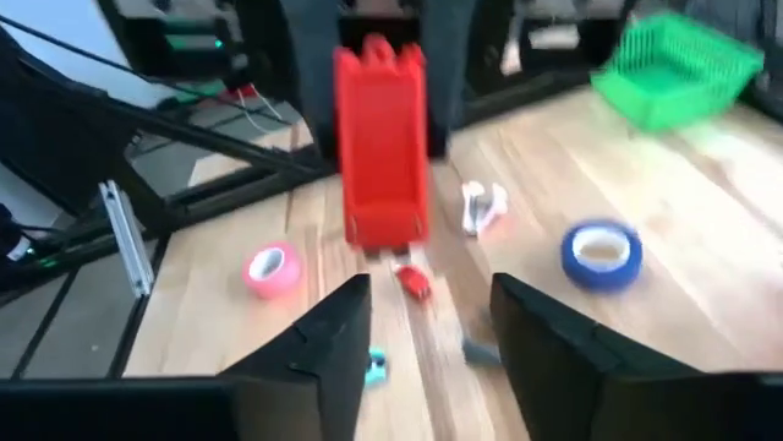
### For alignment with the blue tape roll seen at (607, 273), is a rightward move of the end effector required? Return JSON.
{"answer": true}

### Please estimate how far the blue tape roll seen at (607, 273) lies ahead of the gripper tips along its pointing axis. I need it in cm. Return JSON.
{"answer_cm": 18.8}

